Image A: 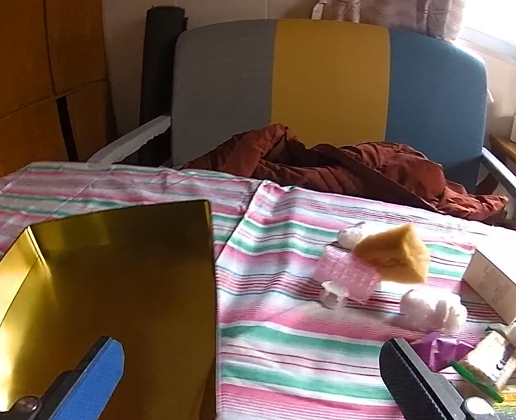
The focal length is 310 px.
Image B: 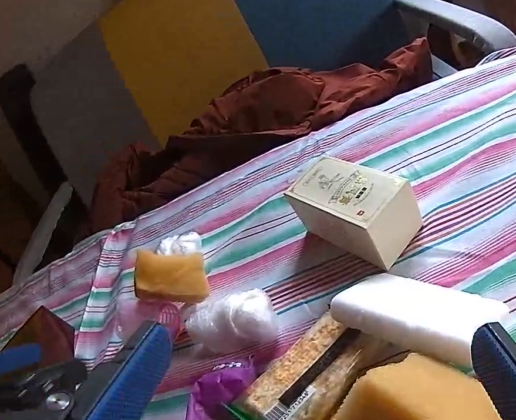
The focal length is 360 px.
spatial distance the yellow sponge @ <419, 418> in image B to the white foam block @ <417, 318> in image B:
3 in.
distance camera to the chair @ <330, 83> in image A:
37 in.
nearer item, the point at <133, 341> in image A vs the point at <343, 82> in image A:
The point at <133, 341> in image A.
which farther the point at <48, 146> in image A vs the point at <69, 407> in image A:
The point at <48, 146> in image A.
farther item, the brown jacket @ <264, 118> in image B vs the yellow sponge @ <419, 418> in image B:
The brown jacket.
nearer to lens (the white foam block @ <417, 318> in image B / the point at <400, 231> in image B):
The white foam block @ <417, 318> in image B.
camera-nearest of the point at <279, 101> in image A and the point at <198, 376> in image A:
The point at <198, 376> in image A.
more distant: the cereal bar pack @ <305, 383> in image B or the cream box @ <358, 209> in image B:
The cream box.
